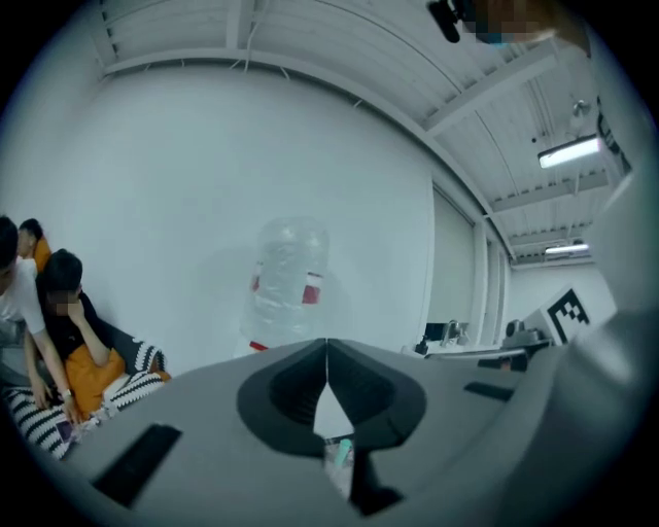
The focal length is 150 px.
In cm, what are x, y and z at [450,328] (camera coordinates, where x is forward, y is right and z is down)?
(108.2, 104.8, 56.6)

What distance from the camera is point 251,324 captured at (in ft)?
1.441

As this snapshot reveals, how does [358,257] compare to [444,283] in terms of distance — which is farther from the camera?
[444,283]

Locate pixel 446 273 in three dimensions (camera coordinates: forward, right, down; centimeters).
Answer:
(152.2, 133.5, 11.2)

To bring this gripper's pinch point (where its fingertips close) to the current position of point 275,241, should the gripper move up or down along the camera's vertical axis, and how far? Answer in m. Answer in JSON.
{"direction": "up", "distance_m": 0.122}

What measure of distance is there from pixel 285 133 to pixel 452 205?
2235 millimetres

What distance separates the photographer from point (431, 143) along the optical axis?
1197mm

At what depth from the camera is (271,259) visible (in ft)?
1.500

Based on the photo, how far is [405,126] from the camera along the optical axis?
1.113 metres

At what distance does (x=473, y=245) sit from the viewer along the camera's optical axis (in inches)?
78.85

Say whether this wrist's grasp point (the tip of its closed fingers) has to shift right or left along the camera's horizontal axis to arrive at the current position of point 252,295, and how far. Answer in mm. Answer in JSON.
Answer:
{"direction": "left", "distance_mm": 245}

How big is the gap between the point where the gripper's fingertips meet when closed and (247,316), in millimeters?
442

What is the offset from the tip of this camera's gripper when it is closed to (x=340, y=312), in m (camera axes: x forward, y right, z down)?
(0.704, 0.053, 0.211)

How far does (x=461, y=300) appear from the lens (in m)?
1.680

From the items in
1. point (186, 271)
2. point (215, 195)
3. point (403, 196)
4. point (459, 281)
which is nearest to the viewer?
point (186, 271)

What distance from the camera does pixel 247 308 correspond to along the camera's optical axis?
0.450 metres

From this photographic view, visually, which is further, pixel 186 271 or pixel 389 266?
pixel 389 266

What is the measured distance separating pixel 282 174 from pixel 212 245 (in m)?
0.514

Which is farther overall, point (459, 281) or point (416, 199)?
point (459, 281)

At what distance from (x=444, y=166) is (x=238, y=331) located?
8.520 ft

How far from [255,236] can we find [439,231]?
1.814 m

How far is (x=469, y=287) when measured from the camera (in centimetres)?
181.1

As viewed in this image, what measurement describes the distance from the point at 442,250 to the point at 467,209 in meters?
1.129

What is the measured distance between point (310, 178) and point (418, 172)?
112.5 centimetres

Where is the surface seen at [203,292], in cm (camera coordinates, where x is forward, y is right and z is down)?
(58.3, -56.5, 13.3)

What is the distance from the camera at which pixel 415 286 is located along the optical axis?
1.062 meters

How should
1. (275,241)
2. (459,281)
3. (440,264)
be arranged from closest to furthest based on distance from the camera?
(275,241) < (440,264) < (459,281)
